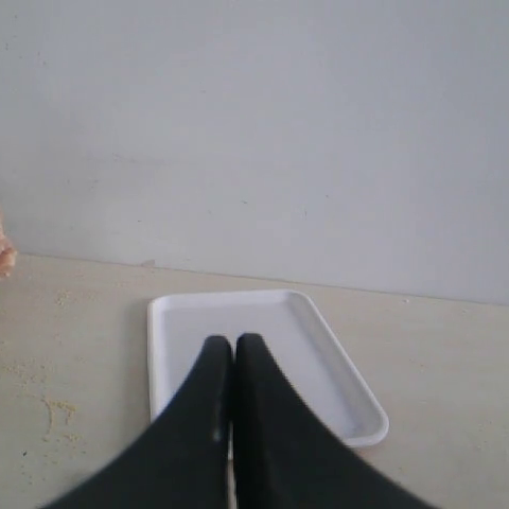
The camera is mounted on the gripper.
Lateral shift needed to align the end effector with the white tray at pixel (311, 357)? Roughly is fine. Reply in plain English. Roughly 0.08 metres right.
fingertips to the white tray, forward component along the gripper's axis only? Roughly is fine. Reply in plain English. 0.36 metres ahead.
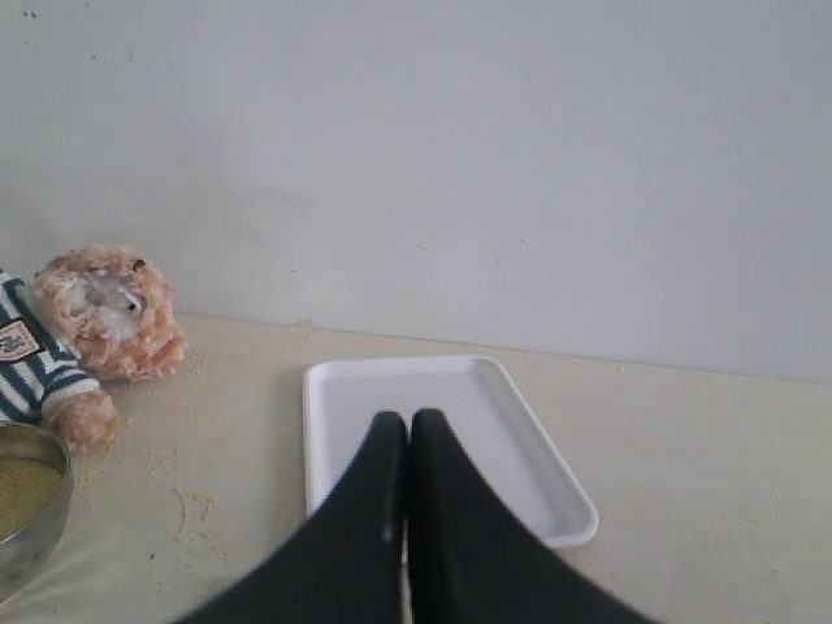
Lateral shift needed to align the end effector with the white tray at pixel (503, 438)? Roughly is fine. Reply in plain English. Roughly 0.08 metres right.
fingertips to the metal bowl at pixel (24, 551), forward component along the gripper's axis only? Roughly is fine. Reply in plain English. 0.17 metres ahead.
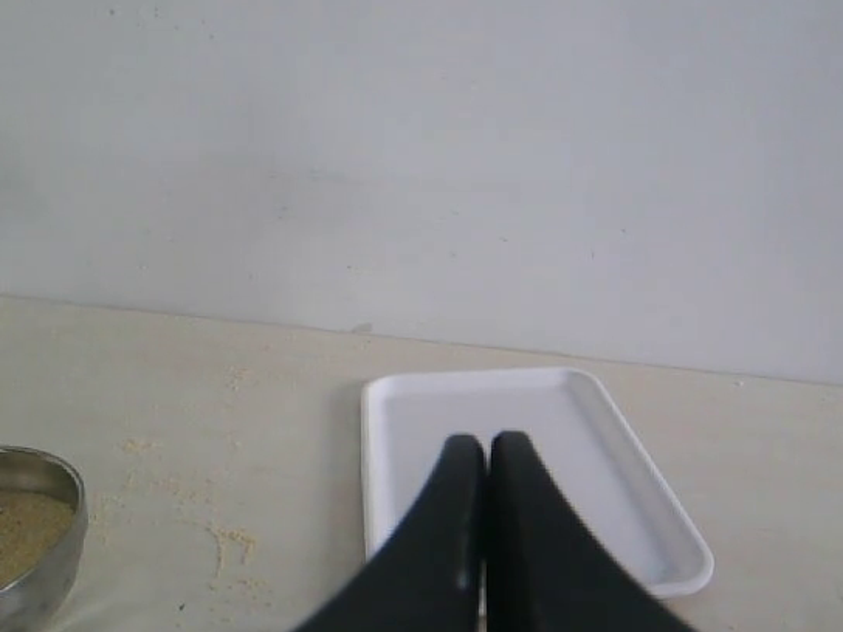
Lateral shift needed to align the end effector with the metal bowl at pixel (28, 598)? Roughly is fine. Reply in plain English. Roughly 0.20 metres left.
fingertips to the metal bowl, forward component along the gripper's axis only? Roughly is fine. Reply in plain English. 0.17 metres ahead.
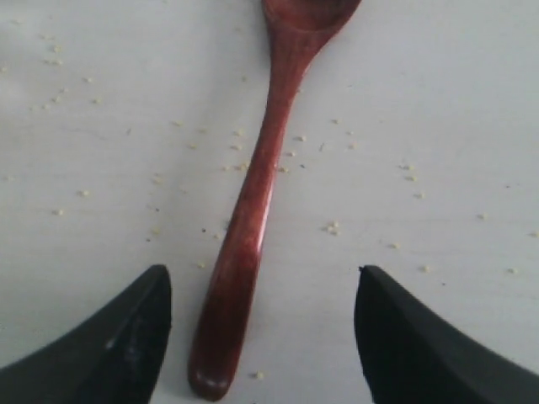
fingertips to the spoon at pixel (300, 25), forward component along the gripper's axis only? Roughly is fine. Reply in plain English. 0.08 metres ahead.
